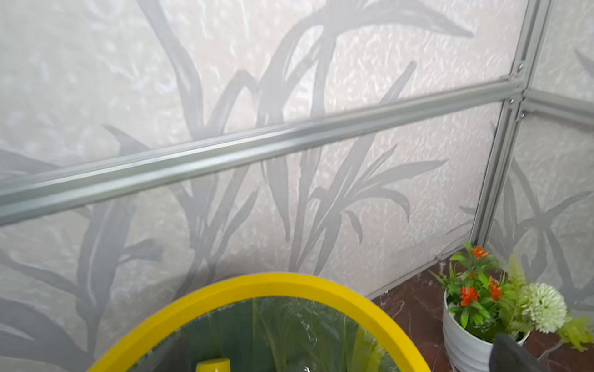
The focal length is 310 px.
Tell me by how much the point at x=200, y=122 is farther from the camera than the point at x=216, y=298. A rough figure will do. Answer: 8 cm
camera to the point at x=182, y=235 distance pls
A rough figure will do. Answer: 44 cm
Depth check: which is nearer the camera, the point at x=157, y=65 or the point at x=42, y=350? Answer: the point at x=157, y=65
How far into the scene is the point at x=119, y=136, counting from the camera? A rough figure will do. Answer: 36 cm
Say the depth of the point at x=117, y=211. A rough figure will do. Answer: 39 cm
